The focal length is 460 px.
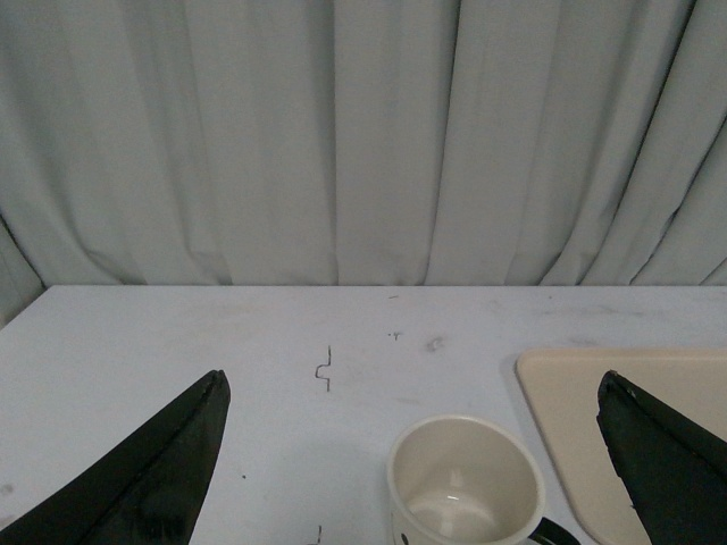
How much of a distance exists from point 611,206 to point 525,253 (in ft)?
0.387

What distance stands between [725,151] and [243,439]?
60.4cm

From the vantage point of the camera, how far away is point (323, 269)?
0.614m

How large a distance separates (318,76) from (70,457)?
426 mm

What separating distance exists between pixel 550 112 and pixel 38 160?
0.579 meters

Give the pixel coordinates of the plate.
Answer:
(567,397)

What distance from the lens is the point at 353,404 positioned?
1.461 ft

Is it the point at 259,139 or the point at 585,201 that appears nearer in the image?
the point at 259,139

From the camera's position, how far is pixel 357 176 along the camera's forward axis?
20.42 inches

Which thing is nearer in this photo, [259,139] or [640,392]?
[640,392]

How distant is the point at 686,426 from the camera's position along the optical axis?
8.0 cm

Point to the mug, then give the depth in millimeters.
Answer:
(464,481), 345 millimeters

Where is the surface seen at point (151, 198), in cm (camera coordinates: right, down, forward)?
(-25.0, -9.6, 53.3)

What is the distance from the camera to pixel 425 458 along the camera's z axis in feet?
1.065

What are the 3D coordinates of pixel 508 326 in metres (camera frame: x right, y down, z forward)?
(0.178, 0.058, 0.556)

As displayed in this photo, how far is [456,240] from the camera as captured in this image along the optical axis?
0.577 meters

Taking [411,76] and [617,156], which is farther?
[617,156]

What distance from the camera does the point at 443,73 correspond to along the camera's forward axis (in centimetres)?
46.0

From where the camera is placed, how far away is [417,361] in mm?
502
